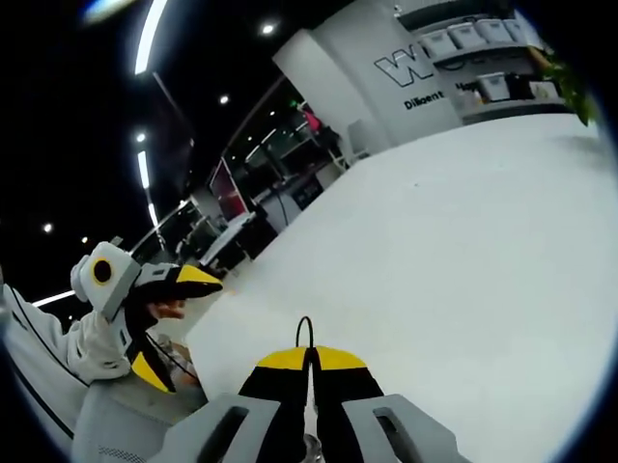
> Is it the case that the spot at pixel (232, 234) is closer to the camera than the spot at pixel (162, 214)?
yep
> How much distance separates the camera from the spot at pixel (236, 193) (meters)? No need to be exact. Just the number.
0.69
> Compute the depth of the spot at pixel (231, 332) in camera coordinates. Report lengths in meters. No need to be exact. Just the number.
0.37
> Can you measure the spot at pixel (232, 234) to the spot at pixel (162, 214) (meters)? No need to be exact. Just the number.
4.34
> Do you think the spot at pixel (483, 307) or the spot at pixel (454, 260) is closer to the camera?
spot at pixel (483, 307)
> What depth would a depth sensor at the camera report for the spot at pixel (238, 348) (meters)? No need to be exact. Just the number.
0.31
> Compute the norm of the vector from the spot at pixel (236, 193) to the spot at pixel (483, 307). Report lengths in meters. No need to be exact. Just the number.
0.75
